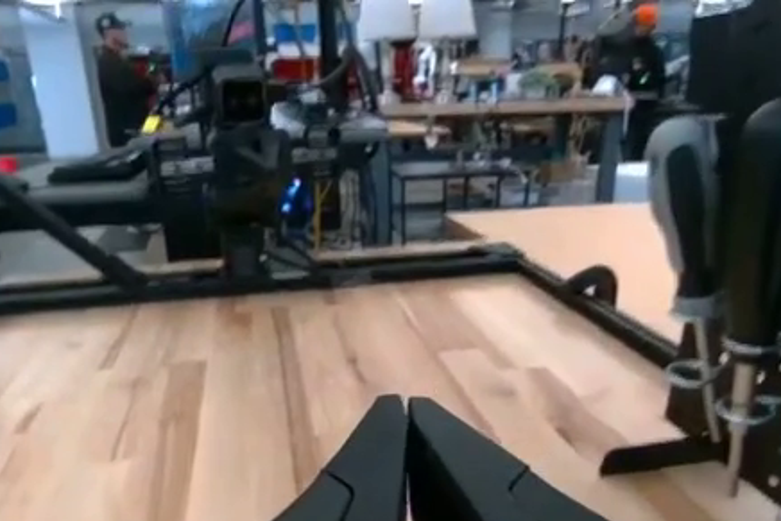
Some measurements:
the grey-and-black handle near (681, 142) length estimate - 4.1 inches
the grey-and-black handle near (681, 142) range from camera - 10.7 inches
